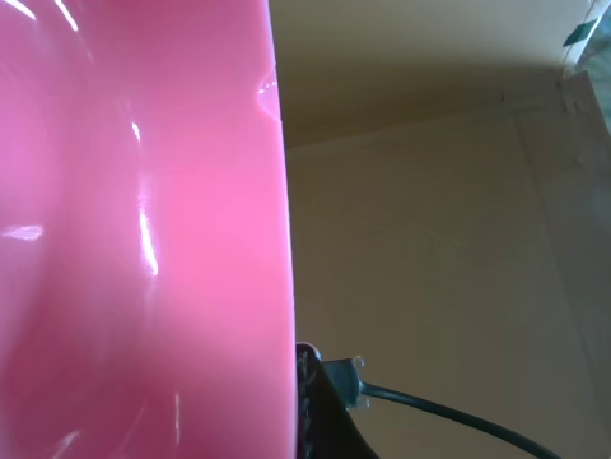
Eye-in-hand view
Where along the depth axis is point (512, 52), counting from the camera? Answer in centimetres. Maybe 62.7 centimetres.
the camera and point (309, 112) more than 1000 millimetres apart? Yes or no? No
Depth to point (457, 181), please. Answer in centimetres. Approximately 71.6 centimetres.
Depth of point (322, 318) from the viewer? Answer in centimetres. Looks like 75.8 centimetres.
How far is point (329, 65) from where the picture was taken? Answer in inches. Estimated at 25.5 inches.
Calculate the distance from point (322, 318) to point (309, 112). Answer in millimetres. Best guess: 374 millimetres.
